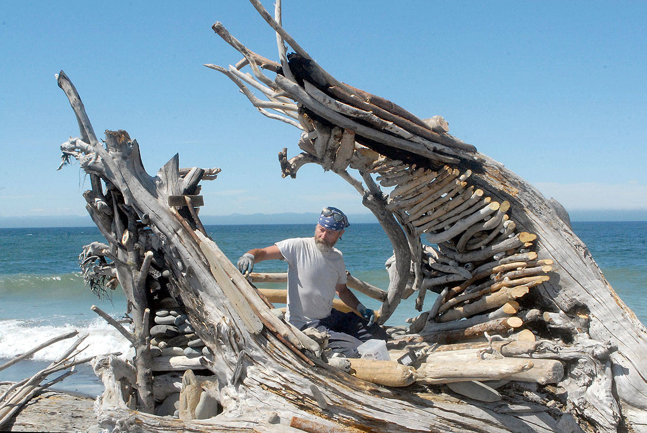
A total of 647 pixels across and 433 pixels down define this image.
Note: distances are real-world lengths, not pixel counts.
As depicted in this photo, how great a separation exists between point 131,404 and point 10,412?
2000 mm

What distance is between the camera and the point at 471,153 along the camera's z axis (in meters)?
4.73

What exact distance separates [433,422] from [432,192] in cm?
211

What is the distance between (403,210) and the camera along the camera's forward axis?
4973mm

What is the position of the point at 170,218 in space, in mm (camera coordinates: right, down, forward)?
(-1304, 17, 4016)

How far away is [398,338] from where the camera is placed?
5.21 metres

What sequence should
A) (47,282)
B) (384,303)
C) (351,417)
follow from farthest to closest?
(47,282)
(384,303)
(351,417)

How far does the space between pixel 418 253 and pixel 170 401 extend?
299 cm

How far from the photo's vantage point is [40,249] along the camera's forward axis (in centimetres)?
3741

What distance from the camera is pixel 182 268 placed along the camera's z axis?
3.97 m

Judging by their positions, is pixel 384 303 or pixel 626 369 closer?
pixel 626 369

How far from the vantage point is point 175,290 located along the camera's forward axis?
4156 mm

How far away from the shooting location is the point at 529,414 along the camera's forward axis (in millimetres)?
3746

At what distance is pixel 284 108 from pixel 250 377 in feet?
9.03

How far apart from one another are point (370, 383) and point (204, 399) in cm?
134

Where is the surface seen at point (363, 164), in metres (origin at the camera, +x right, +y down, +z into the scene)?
(0.40, -0.53, 4.78)

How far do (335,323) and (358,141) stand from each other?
1.76 m

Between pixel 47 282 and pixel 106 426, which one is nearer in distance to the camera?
pixel 106 426

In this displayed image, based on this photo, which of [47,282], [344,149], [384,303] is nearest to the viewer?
[344,149]

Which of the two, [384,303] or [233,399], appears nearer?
[233,399]

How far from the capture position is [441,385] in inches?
152

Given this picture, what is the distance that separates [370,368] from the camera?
368 cm

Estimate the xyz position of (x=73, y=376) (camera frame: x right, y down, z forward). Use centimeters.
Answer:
(-460, 294, 870)
